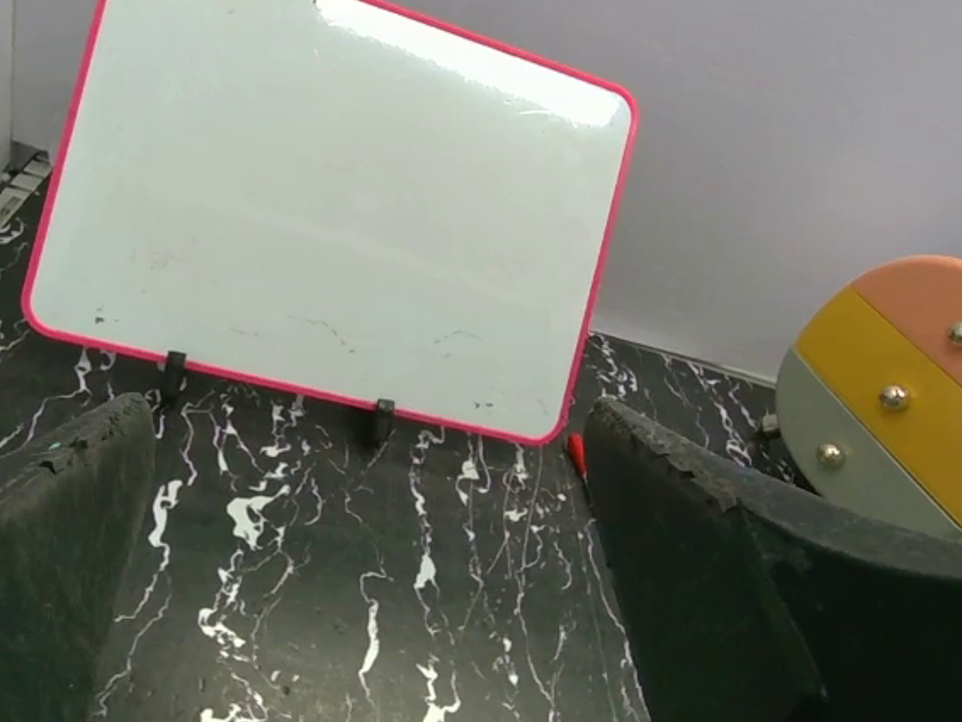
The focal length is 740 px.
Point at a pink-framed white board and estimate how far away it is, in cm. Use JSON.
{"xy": [333, 199], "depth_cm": 54.1}
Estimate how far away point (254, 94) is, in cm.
52.2
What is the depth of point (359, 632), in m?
0.444
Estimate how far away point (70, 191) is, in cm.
50.3
